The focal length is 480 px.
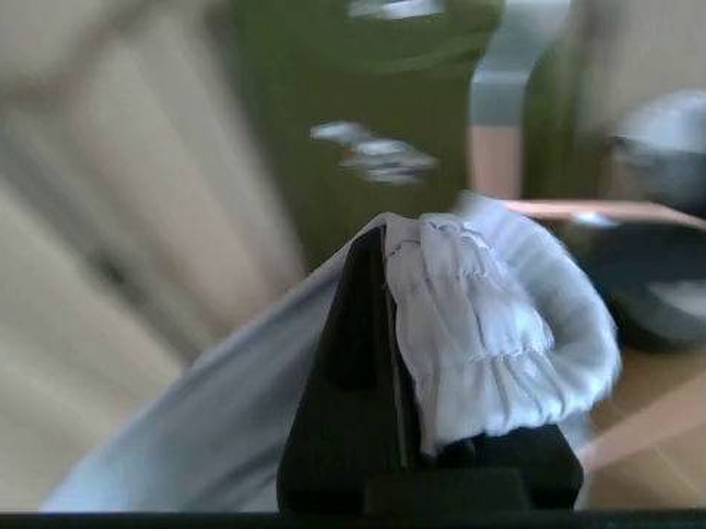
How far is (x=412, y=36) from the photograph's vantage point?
0.537 m

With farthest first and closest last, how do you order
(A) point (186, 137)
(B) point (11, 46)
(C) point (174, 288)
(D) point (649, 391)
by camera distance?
(D) point (649, 391) → (C) point (174, 288) → (A) point (186, 137) → (B) point (11, 46)

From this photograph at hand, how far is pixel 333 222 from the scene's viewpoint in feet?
2.923

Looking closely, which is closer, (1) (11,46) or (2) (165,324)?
(1) (11,46)

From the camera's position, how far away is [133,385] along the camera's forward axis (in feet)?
3.333

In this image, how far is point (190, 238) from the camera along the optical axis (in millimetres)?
840

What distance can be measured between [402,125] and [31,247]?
56.8 centimetres

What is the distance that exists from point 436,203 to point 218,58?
36.7 centimetres

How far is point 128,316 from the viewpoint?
0.886m

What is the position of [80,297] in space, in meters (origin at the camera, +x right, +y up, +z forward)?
(-0.459, -0.056, 0.812)

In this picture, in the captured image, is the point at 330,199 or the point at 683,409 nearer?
the point at 330,199

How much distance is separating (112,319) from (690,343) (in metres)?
1.236

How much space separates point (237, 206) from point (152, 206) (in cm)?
13.9

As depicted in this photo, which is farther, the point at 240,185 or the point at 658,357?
the point at 658,357

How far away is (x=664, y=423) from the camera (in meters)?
1.078

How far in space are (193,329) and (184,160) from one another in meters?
0.398

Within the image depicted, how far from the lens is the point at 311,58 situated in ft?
2.065

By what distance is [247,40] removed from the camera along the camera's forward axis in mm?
660

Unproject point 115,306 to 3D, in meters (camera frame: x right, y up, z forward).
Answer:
(-0.421, -0.075, 0.858)

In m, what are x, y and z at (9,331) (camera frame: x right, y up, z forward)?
(-0.558, -0.109, 0.784)

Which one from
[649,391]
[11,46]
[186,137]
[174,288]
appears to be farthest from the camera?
[649,391]

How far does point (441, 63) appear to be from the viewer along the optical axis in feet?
1.778

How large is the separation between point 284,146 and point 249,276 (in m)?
0.300
